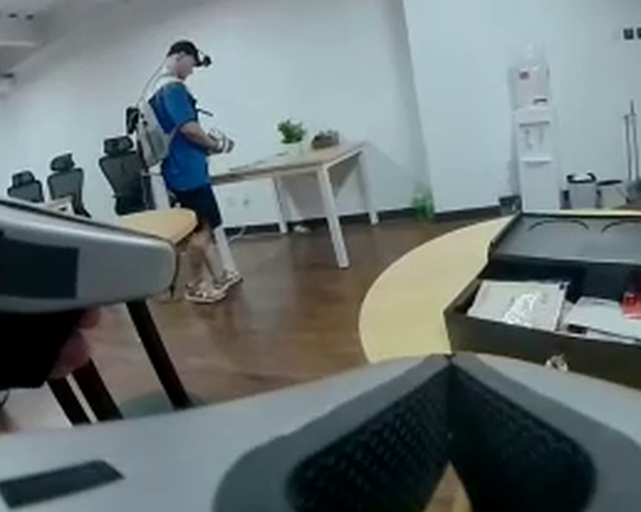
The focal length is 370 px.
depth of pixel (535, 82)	2.15 meters
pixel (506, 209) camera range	2.76 meters
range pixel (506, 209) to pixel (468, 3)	1.68 meters
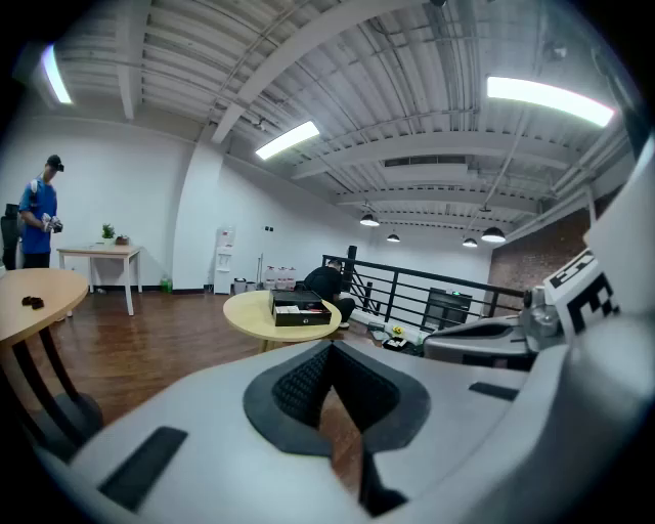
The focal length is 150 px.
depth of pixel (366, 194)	4.10 meters
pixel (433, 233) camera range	5.39 meters
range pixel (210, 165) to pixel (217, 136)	0.50 meters
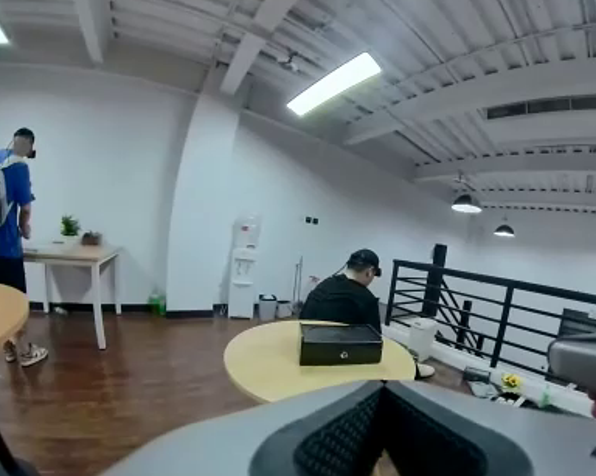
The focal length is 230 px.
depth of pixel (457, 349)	1.85 meters
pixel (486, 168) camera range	2.97 meters
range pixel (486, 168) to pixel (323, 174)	2.69 meters
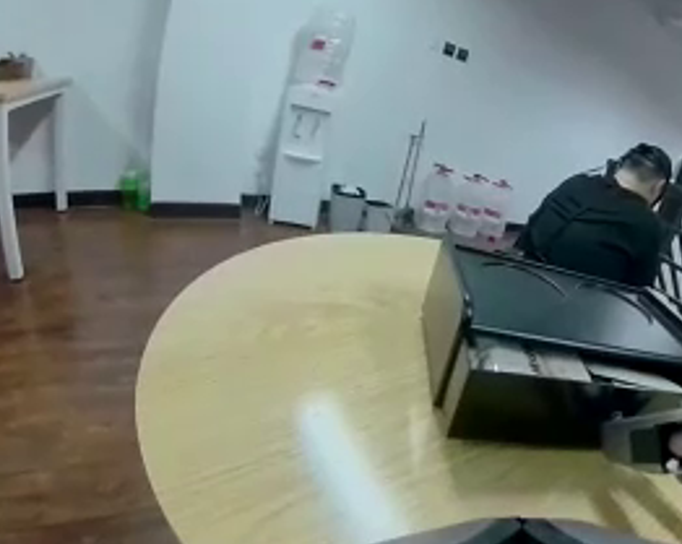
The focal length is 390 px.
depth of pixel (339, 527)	0.19 meters
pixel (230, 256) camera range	2.21 meters
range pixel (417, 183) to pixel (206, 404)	2.98 meters
